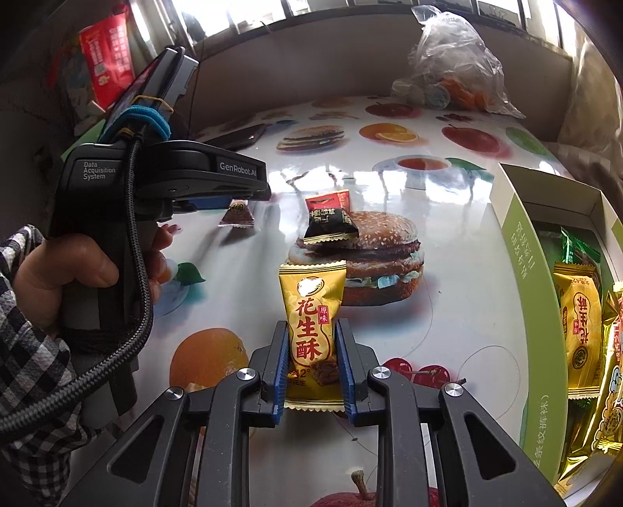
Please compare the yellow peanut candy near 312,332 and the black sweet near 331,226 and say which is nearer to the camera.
the yellow peanut candy
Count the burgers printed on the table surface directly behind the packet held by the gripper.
There is one burger printed there.
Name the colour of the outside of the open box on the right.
Light green
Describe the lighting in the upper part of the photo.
Bright daylight comes through the windows and reflects off the shiny table surface.
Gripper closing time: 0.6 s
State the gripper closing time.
0.6 s
